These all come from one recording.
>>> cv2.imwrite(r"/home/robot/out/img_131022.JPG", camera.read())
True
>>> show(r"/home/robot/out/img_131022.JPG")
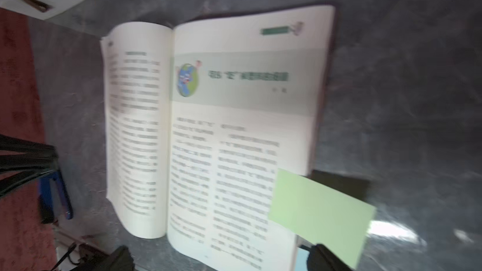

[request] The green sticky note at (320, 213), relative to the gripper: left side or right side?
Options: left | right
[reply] right
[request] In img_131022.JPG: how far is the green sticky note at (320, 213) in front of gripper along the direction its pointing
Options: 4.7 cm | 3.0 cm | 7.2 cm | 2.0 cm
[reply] 7.2 cm
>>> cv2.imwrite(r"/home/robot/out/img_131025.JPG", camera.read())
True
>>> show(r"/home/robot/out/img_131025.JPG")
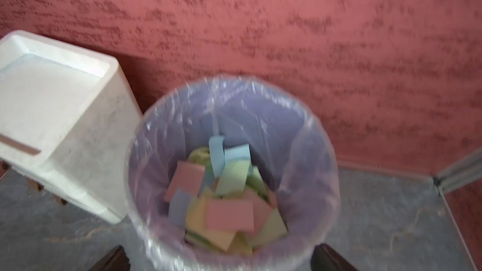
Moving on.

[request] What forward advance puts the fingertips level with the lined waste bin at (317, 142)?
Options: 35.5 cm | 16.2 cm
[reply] 16.2 cm
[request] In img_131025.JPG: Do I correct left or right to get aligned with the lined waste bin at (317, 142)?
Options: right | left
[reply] right
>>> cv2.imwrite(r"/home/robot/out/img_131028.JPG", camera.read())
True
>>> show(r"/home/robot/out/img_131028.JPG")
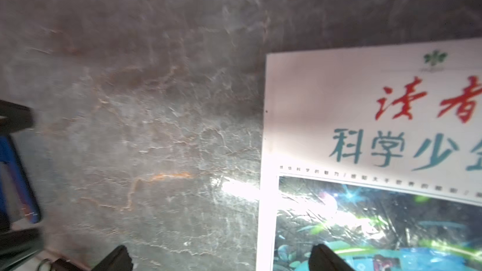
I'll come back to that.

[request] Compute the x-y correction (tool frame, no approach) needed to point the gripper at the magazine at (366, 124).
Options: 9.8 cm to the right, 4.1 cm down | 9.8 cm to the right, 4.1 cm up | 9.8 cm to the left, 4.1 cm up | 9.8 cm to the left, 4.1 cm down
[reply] 9.8 cm to the right, 4.1 cm up
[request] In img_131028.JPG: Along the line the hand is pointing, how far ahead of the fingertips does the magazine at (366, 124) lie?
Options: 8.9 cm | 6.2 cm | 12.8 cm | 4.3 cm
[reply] 6.2 cm
